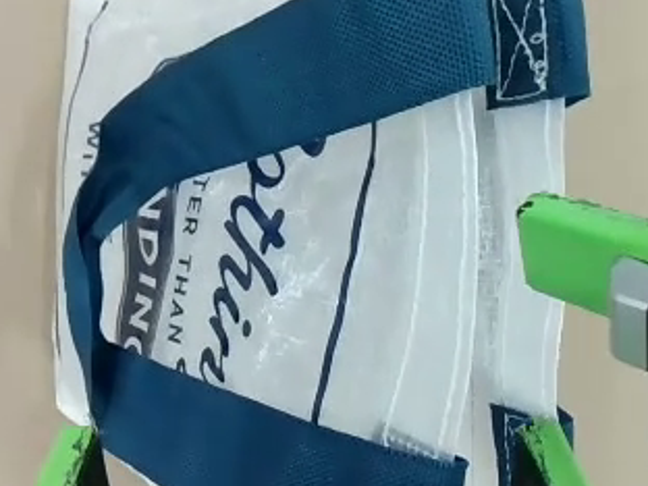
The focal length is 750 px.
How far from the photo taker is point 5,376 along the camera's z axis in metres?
0.395

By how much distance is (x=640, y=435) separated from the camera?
1.988 feet

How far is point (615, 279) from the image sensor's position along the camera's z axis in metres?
0.128

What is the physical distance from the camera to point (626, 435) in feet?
1.963

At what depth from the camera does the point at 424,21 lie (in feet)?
0.543

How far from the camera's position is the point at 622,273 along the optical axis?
12.8 cm

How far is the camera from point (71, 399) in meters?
0.398

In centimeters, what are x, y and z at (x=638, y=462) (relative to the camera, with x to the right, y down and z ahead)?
(27.7, 19.7, 61.0)

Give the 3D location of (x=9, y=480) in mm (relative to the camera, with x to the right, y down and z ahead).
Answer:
(-184, 141, 402)

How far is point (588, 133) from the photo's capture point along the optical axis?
1.771ft

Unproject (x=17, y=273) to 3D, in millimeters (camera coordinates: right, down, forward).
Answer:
(-168, 18, 391)

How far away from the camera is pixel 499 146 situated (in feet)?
0.539

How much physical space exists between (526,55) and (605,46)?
0.431m

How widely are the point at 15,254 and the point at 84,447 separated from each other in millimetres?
294
